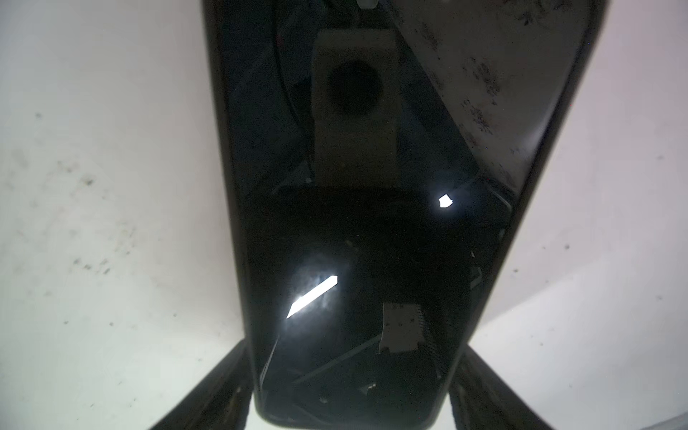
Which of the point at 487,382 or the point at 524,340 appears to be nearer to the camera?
the point at 487,382

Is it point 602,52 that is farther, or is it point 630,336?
point 630,336

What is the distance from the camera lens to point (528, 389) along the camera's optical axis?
0.373 ft

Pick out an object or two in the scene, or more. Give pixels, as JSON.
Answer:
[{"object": "black phone", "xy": [354, 242]}]

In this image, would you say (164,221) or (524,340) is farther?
(524,340)

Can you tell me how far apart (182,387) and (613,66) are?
181 mm

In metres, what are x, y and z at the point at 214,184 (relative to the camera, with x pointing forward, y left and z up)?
(0.068, 0.038, 0.007)

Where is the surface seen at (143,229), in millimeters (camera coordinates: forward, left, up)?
(73, 63, -5)

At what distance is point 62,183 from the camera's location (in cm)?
6.6

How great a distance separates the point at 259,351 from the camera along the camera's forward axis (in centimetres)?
8.5

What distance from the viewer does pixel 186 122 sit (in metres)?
0.061

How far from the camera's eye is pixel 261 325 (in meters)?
0.081

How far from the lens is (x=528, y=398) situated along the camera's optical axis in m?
0.117

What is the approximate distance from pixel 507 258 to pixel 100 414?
0.188 m

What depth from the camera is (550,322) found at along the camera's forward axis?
9.5cm

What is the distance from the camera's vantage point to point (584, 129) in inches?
2.54

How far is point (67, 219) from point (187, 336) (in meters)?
0.053

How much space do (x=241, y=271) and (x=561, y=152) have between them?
10.2 centimetres
